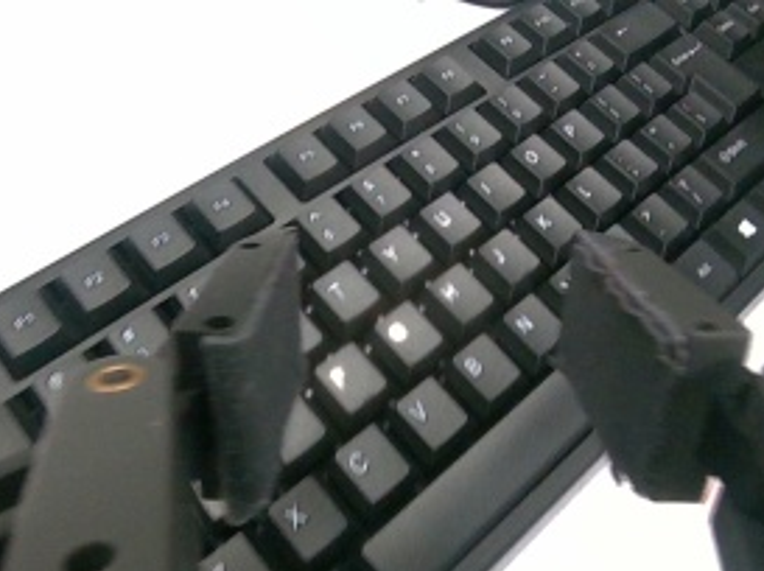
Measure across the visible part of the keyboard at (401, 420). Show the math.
Physical size: about 12.7 cm
Edge pixels: (253, 154), (485, 569)
Size in pixels = sqrt((485 - 253)^2 + (569 - 154)^2) = 475 px
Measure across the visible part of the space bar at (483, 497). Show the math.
Physical size: about 1.6 cm
Edge pixels: (453, 465), (501, 516)
Size in pixels = sqrt((501 - 453)^2 + (516 - 465)^2) = 70 px
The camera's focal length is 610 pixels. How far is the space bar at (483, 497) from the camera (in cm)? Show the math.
Depth = focal length * physical size / size in pixels = 610 * 1.6 / 70 = 13.9 cm
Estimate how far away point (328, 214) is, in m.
0.166
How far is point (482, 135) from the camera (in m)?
0.184
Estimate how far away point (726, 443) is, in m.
0.074
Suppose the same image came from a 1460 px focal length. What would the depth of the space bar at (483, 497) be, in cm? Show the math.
Depth = focal length * physical size / size in pixels = 1460 * 1.6 / 70 = 33.4 cm
